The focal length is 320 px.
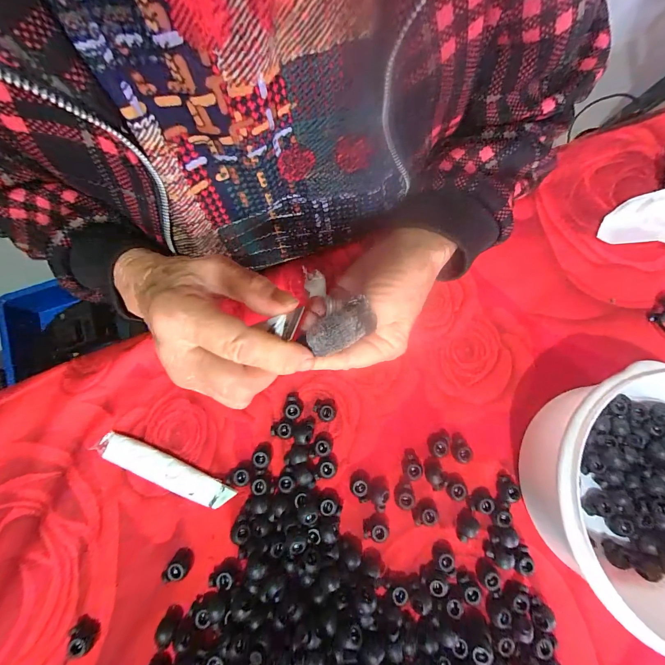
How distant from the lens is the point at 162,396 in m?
0.258

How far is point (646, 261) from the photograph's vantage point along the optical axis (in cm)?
29.8

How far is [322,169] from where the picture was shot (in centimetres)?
20.9

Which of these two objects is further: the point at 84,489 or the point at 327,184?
the point at 84,489

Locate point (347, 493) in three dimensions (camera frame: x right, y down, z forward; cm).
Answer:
(1.2, 12.9, 25.4)

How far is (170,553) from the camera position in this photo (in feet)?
0.778

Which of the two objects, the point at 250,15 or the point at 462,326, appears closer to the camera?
the point at 250,15

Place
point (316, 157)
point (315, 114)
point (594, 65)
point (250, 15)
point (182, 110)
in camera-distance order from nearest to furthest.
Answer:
1. point (250, 15)
2. point (182, 110)
3. point (315, 114)
4. point (316, 157)
5. point (594, 65)

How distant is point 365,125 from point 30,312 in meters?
0.644

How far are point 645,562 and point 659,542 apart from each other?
0.018 m

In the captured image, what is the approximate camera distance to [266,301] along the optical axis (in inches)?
6.97

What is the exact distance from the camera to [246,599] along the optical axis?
219 millimetres

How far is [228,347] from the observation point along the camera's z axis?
0.162 meters

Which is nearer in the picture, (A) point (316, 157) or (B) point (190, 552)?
(A) point (316, 157)

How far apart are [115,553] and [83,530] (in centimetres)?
3.0

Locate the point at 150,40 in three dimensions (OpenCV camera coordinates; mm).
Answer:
(-75, -120, 129)

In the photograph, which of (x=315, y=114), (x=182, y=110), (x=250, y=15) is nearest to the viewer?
(x=250, y=15)

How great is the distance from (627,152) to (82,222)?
0.491 metres

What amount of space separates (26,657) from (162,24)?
1.279 ft

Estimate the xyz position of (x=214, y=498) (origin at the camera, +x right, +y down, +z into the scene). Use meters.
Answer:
(-0.090, 0.127, 0.241)

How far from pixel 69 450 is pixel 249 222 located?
22.8cm

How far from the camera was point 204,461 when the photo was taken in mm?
250

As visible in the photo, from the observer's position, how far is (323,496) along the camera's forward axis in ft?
0.816
